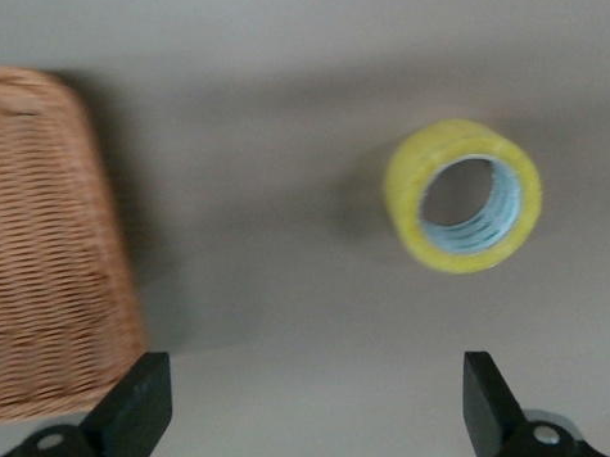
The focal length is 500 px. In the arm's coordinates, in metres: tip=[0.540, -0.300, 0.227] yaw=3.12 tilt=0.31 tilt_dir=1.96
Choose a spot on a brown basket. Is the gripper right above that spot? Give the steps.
Brown basket: pixel (39, 329)
Where the gripper would land: (294, 147)
Offset right in the image ≈ -0.209 m
Offset up in the image ≈ -0.132 m
Image right, in the arm's axes = (cos(yaw), sin(yaw)) = (cos(3.12), sin(3.12)) = (-1.000, 0.022)
Image up, in the arm's axes = (-sin(yaw), cos(yaw)) = (-0.022, -1.000)
Move = offset right · image right + offset up · image up = -0.209 · (-1.000, 0.022) + (-0.132) · (-0.022, -1.000) = (0.212, 0.127) m
New position = tip + move = (0.540, -0.300) + (0.212, 0.127) = (0.752, -0.173) m
Distance to move = √(0.212² + 0.127²) = 0.247 m
Lined up (within 0.02 m)? 0.247 ≥ 0.02, so no
